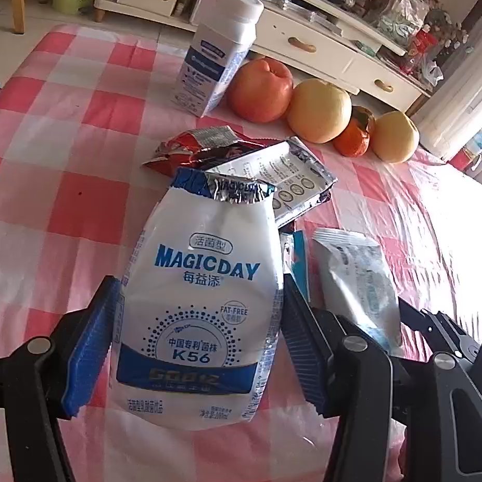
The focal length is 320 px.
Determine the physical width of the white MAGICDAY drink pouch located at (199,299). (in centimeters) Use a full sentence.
The physical width of the white MAGICDAY drink pouch located at (199,299) comes out to 5 cm.
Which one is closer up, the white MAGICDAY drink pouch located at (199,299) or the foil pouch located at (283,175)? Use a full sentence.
Measured from the camera, the closer of the white MAGICDAY drink pouch located at (199,299) and the foil pouch located at (283,175) is the white MAGICDAY drink pouch.
